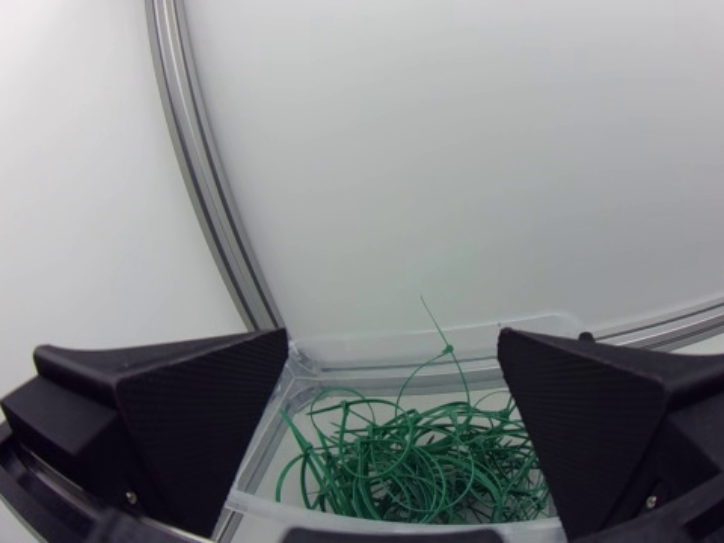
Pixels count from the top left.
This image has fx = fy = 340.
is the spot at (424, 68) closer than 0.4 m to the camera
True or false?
true

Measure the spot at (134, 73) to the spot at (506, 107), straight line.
about 43.7 cm

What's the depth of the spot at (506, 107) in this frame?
about 30.4 cm

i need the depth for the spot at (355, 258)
about 43.4 cm

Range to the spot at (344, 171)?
about 38.5 cm

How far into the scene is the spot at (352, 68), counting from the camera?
about 32.7 cm

